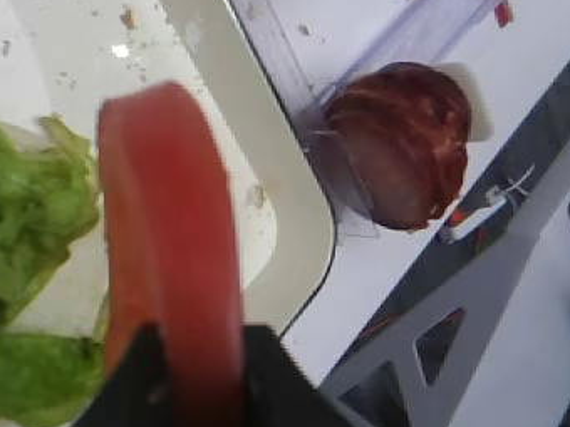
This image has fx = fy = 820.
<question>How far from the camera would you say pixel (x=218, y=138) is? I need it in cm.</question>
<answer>31.6 cm</answer>
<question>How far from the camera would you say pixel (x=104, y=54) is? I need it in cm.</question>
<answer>27.6 cm</answer>
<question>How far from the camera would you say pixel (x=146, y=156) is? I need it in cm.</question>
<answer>10.0 cm</answer>
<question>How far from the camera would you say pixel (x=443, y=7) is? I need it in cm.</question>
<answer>40.6 cm</answer>
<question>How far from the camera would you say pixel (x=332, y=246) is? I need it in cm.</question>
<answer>33.4 cm</answer>
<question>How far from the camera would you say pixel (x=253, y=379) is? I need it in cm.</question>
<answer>9.9 cm</answer>
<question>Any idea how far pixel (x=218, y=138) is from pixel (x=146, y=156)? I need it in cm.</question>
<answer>21.8 cm</answer>
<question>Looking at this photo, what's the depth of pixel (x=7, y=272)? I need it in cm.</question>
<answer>22.5 cm</answer>
